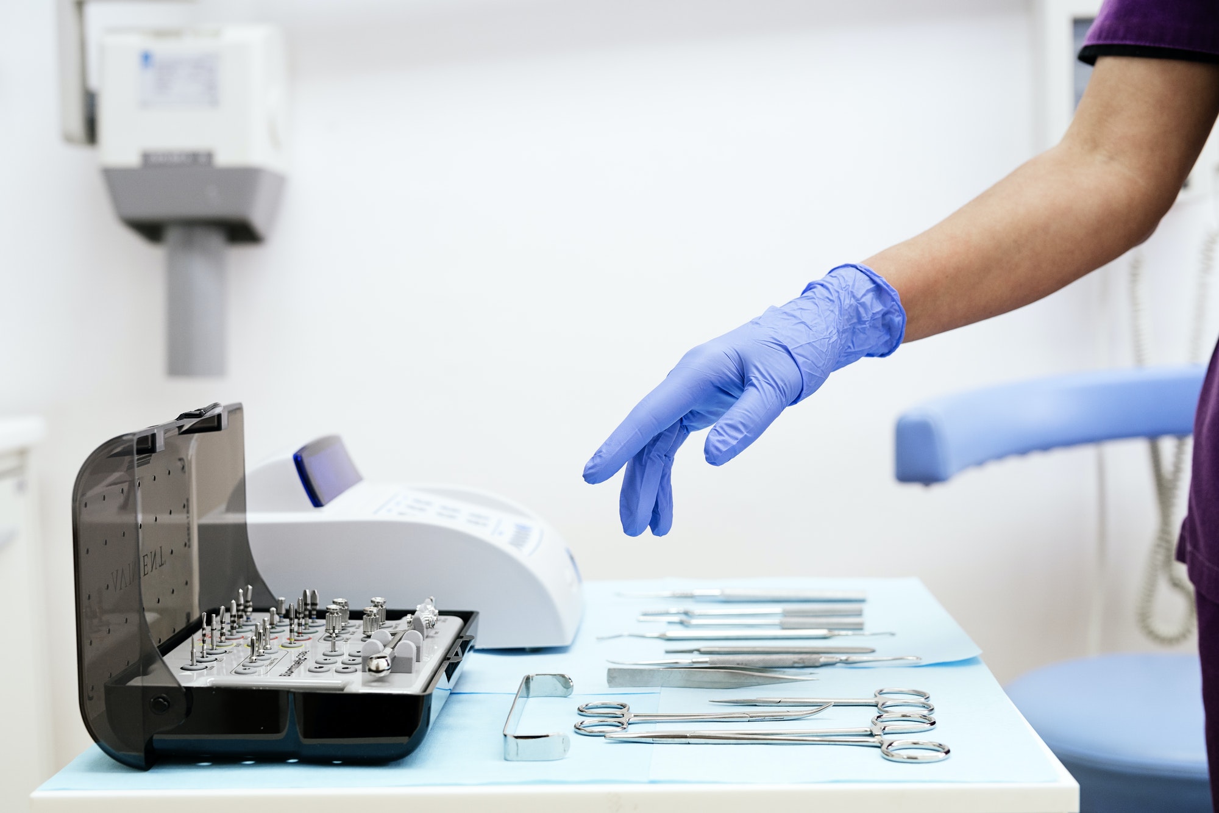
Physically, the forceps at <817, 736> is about 15.8cm in length.
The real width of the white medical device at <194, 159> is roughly 16.8cm.
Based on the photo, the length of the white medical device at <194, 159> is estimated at 31.7cm.
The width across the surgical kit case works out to 18.9cm.
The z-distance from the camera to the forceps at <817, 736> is 60.0cm.
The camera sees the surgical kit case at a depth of 62.0cm.
